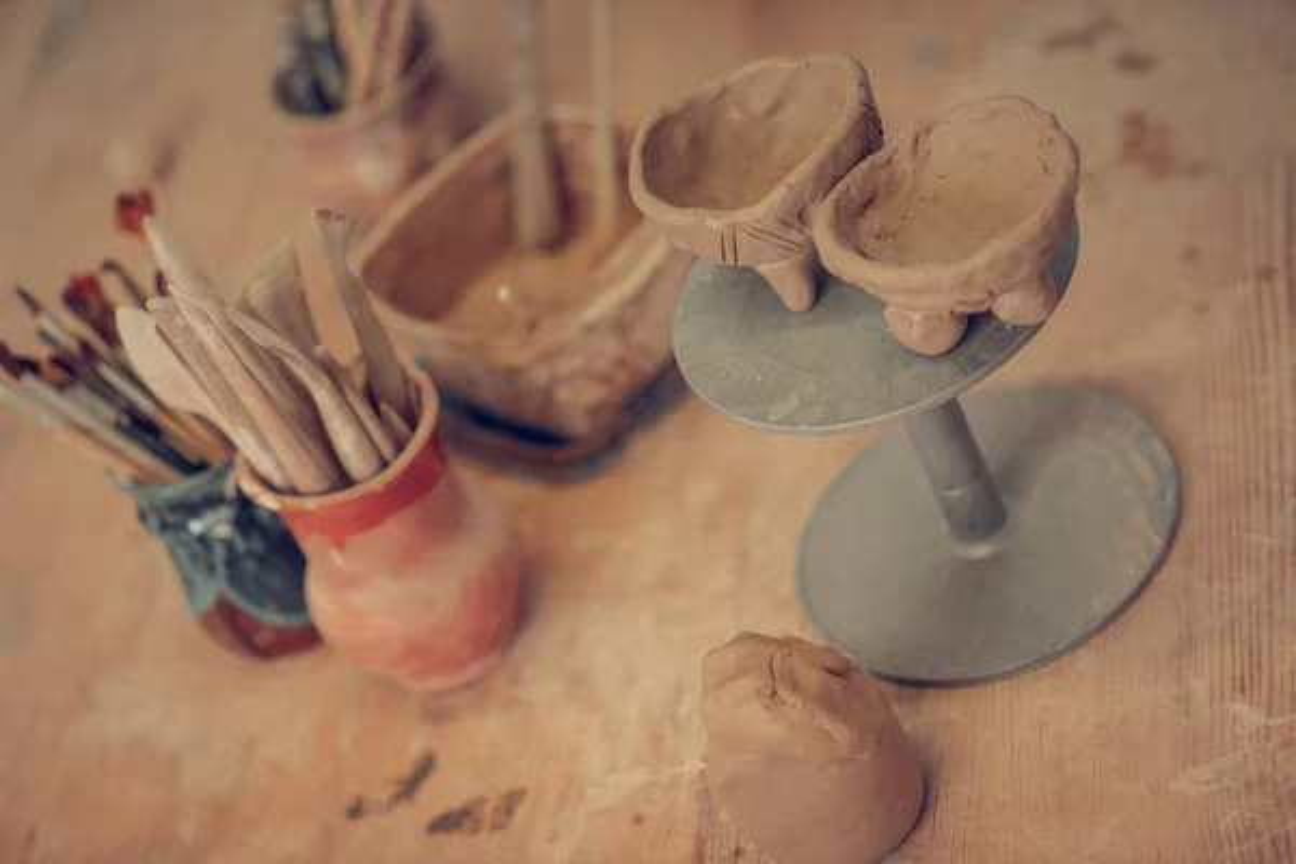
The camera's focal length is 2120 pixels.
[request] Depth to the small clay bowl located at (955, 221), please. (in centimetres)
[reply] 83.6 centimetres
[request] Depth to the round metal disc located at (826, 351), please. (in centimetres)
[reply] 86.1 centimetres
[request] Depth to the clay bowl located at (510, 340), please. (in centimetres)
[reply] 104.0 centimetres
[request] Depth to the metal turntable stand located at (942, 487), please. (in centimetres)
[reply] 94.4 centimetres
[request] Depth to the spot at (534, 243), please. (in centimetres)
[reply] 120.0 centimetres
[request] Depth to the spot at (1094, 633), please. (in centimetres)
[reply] 91.0 centimetres
